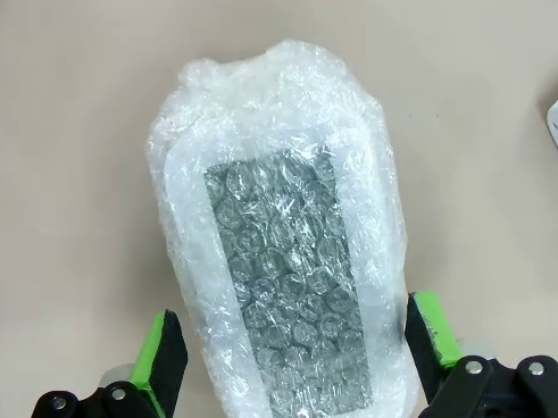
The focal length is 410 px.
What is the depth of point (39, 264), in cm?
19.6
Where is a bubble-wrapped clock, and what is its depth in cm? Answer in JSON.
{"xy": [271, 157], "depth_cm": 12.7}
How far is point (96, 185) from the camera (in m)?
0.18
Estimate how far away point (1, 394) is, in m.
0.22
